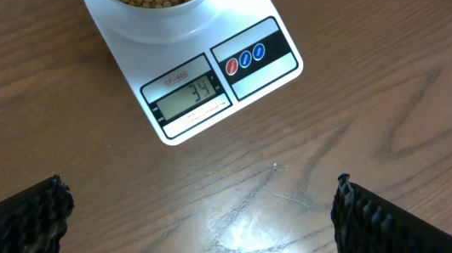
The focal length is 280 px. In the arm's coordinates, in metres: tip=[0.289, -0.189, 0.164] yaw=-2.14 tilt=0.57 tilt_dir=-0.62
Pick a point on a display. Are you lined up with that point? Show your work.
Display: at (198, 90)
Spot straight below the gripper: (197, 155)
Error right in the image ≈ 0.001 m
Error up in the image ≈ 0.060 m
Image right, in the arm's axes = (cos(yaw), sin(yaw)) = (cos(-2.14), sin(-2.14)) = (-0.539, -0.842)
Image up, in the arm's axes = (-sin(yaw), cos(yaw)) = (0.842, -0.539)
Move = error right × image right + error up × image up = 0.001 × (-0.539, -0.842) + 0.060 × (0.842, -0.539) = (0.050, -0.033) m
Target = tip + move = (0.289, -0.189) + (0.050, -0.033) = (0.339, -0.222) m
Length of the move = √(0.050² + (-0.033)²) = 0.060 m
Lined up (within 0.02 m)? 0.060 ≥ 0.02, so no
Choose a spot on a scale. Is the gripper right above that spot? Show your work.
Scale: at (204, 52)
Spot straight below the gripper: (197, 155)
Error right in the image ≈ 0.006 m
Error up in the image ≈ 0.094 m
Image right, in the arm's axes = (cos(yaw), sin(yaw)) = (cos(-2.14), sin(-2.14)) = (-0.539, -0.842)
Image up, in the arm's axes = (-sin(yaw), cos(yaw)) = (0.842, -0.539)
Move = error right × image right + error up × image up = 0.006 × (-0.539, -0.842) + 0.094 × (0.842, -0.539) = (0.076, -0.056) m
Target = tip + move = (0.289, -0.189) + (0.076, -0.056) = (0.365, -0.245) m
Length of the move = √(0.076² + (-0.056)²) = 0.094 m
Lined up (within 0.02 m)? 0.094 ≥ 0.02, so no
